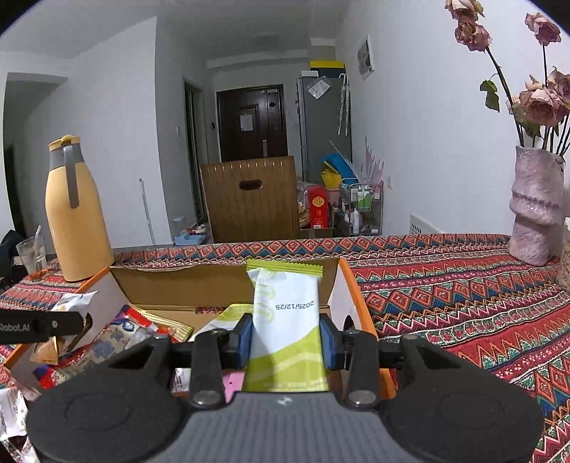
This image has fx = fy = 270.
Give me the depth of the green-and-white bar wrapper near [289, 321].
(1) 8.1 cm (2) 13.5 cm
(2) 13.5 cm
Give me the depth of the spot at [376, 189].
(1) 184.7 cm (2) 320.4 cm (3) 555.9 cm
(1) 184.7 cm
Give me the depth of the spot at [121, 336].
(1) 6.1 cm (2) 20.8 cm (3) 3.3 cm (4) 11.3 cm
(2) 20.8 cm
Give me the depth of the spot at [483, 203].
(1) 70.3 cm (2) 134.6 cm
(1) 70.3 cm
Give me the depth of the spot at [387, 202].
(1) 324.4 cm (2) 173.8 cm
(2) 173.8 cm
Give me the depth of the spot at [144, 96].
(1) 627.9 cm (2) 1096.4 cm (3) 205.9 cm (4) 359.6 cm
(3) 205.9 cm
